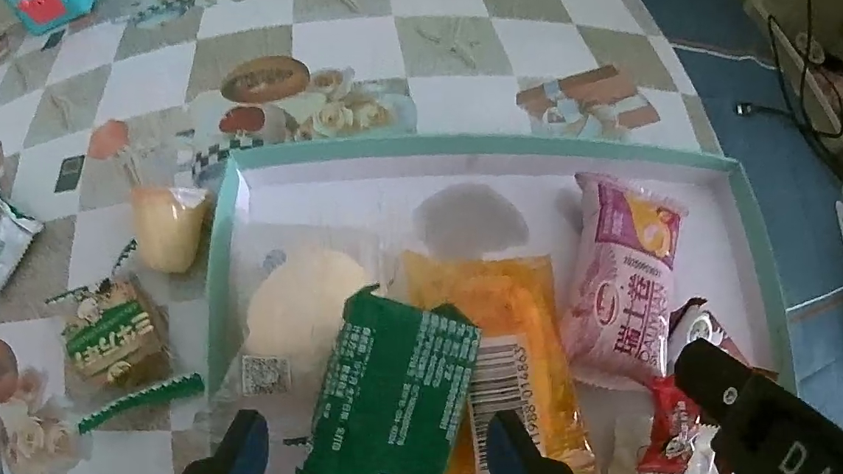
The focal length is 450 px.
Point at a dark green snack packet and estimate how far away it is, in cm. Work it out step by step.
Pixel: (390, 407)
Edge pixels: (317, 400), (457, 428)
Size in the image = sqrt((457 - 317)^2 + (428 - 400)^2) = 143 px
Real size ≈ 4.3 cm
Depth = focal length * real size / size in the image = 450 * 4.3 / 143 = 13.5 cm
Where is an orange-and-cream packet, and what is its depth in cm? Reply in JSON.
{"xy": [508, 297], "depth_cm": 16.2}
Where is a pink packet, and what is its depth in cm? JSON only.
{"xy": [615, 326], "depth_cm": 16.8}
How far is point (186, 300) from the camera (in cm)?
20.8
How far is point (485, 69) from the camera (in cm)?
24.4
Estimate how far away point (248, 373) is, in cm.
15.2
